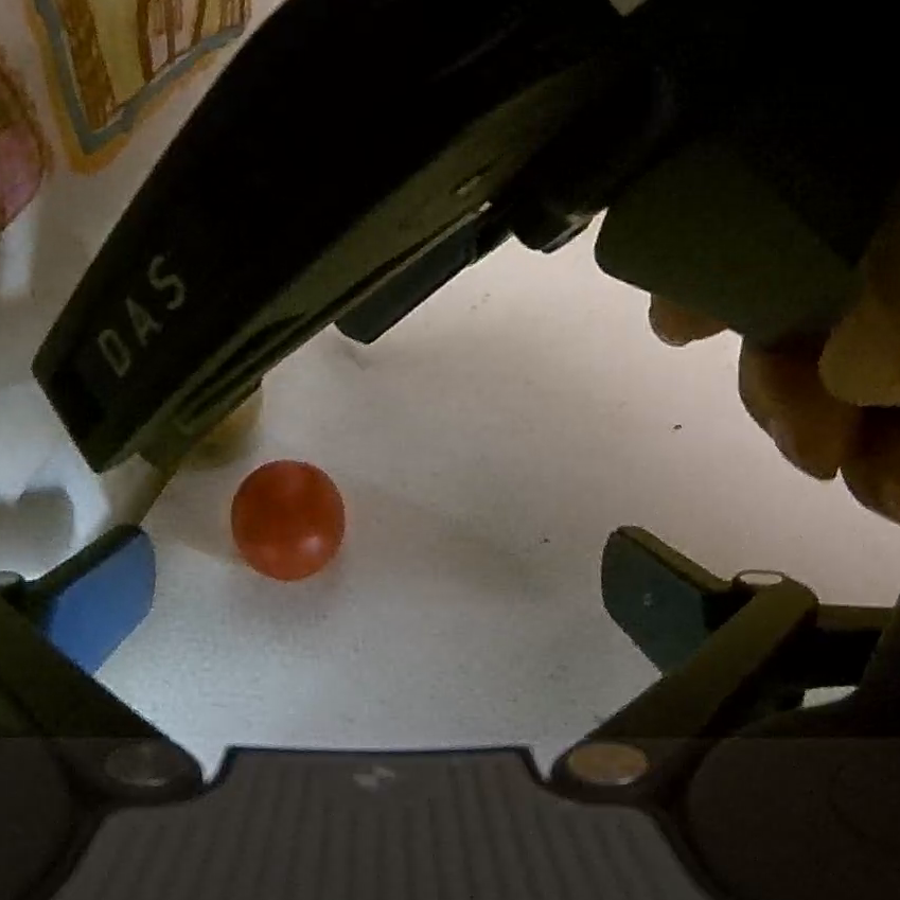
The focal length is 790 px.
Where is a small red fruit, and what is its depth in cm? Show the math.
Position in the image: (288, 519)
Edges: (288, 460), (288, 582)
Apparent size = 582 - 460 = 122 px
Real size ~ 2.6 cm
Depth = focal length * real size / apparent size = 790 * 2.6 / 122 = 16.8 cm
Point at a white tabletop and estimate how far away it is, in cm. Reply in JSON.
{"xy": [479, 459], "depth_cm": 19.3}
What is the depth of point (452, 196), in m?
0.09
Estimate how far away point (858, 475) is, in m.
0.10
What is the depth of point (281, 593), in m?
0.16
